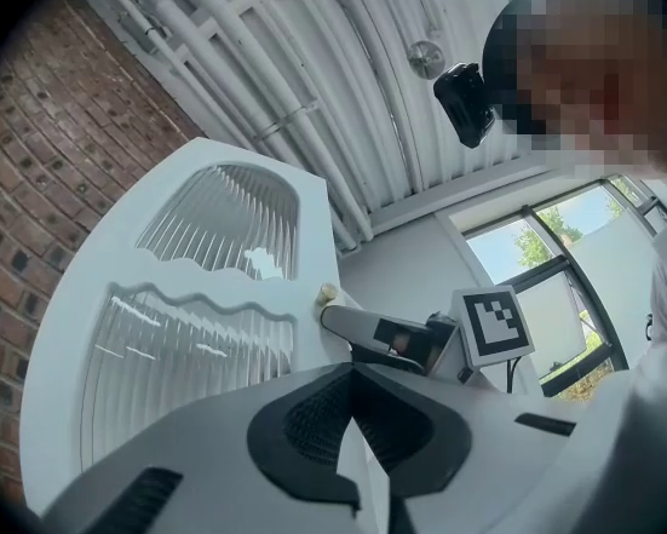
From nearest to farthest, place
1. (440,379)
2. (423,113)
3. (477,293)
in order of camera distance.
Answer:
(440,379), (477,293), (423,113)

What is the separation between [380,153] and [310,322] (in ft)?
4.836

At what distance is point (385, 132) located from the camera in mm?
1148

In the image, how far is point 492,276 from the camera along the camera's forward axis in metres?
1.282

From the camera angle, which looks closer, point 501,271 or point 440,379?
point 440,379

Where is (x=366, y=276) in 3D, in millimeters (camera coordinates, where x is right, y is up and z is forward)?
(272, -81, 1504)

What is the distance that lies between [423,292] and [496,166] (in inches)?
58.85

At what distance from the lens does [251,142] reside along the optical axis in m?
0.833

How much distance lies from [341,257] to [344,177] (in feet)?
2.206

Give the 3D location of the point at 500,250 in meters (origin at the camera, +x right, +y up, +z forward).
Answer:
(1.592, 0.176, 1.350)

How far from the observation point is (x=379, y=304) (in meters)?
1.319

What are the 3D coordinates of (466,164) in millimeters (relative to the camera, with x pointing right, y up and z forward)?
(1197, 961, 1303)

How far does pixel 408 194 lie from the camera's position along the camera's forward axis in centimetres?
160.3

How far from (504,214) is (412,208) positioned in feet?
3.517

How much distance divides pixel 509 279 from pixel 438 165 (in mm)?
1176

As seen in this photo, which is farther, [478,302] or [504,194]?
[504,194]

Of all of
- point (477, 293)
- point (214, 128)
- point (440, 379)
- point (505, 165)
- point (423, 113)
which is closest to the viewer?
point (440, 379)

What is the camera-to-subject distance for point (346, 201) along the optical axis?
44.32 inches

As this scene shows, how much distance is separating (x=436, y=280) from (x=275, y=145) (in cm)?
132.0

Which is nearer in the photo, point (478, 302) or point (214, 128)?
point (478, 302)

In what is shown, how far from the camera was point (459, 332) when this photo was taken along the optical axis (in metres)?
0.114

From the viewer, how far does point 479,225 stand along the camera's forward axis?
4.975ft

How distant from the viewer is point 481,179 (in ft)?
4.220
